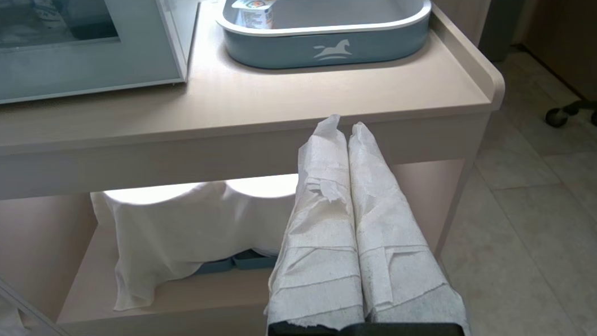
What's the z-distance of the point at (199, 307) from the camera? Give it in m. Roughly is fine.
around 0.8 m
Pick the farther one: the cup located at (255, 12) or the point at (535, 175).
the point at (535, 175)
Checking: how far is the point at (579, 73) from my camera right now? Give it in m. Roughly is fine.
around 1.9 m
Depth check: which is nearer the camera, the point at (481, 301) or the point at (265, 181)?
the point at (265, 181)
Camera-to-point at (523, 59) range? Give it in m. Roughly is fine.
around 2.2 m
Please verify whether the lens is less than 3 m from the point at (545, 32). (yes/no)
yes
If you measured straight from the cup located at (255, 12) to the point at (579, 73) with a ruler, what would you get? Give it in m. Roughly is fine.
around 2.1 m
